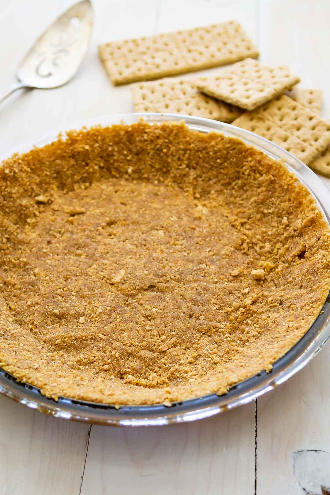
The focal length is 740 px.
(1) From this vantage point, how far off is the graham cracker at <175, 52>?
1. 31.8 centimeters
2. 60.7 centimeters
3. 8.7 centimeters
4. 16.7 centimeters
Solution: 2.
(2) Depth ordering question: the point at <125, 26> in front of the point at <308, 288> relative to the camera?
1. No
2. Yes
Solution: 1.
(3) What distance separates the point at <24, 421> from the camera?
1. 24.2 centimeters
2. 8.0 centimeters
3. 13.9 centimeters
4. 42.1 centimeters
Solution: 4.
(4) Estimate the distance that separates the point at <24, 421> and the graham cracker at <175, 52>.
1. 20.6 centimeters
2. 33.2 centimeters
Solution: 2.
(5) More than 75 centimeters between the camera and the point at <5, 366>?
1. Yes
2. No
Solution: 2.
